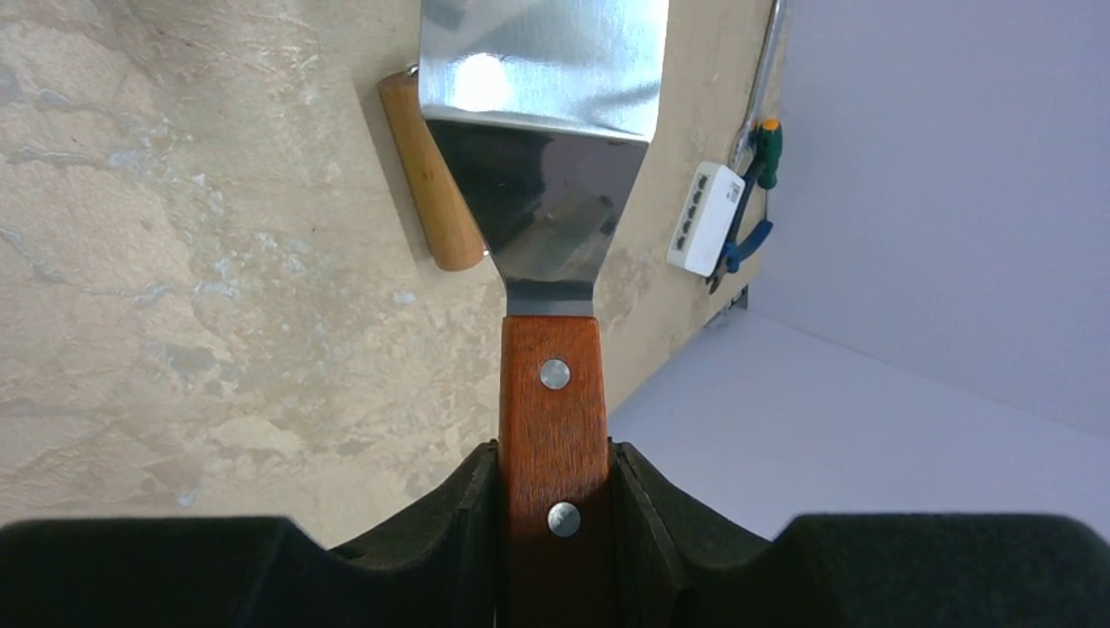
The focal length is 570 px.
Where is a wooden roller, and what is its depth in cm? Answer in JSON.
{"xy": [456, 245], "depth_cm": 31.5}
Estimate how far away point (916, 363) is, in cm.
66.6
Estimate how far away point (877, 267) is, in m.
0.645
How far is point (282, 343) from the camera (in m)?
0.287
